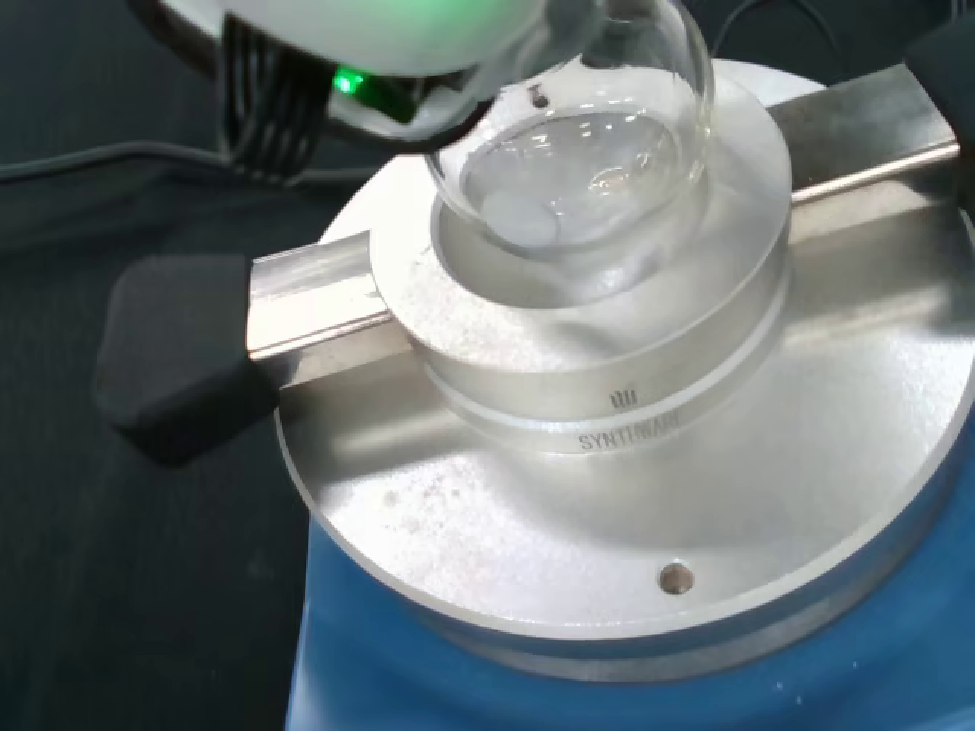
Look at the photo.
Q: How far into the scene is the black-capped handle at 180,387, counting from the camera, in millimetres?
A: 174 millimetres.
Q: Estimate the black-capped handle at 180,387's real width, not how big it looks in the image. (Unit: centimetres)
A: 2.9 centimetres.
